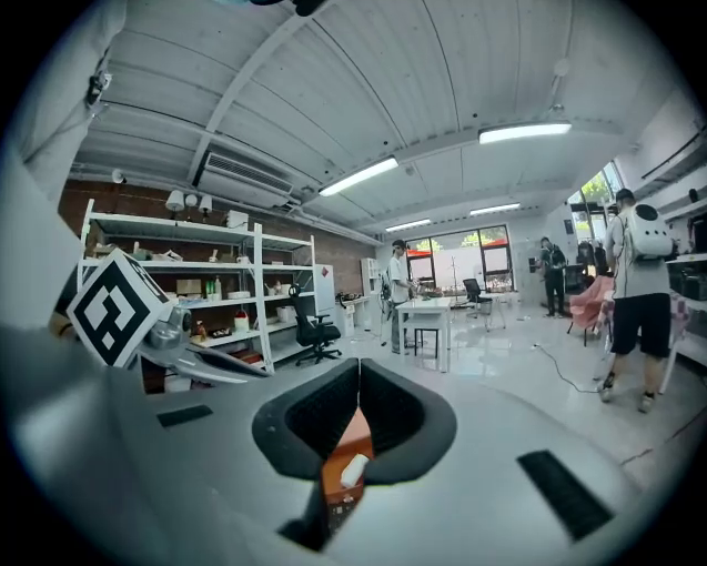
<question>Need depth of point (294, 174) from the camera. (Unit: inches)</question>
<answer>83.5 inches.</answer>
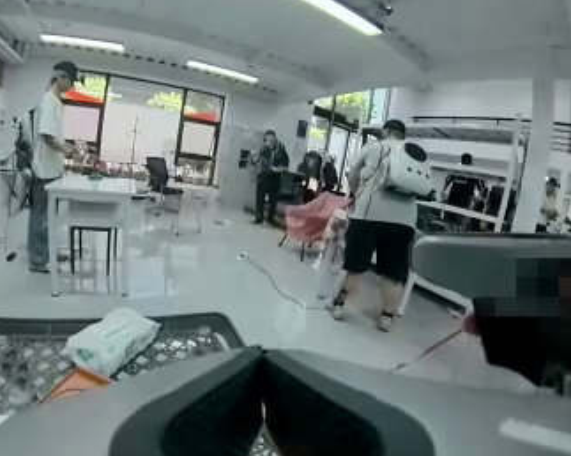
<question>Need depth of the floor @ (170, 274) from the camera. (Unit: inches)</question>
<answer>87.8 inches.</answer>
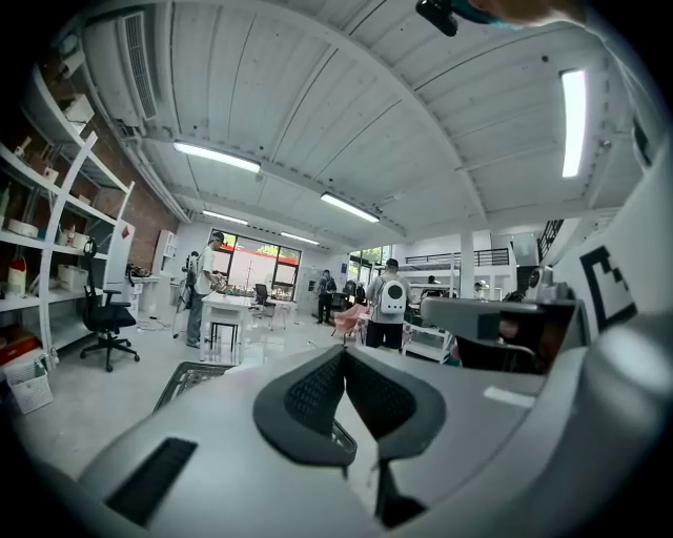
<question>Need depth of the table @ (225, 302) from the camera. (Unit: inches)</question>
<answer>67.2 inches.</answer>
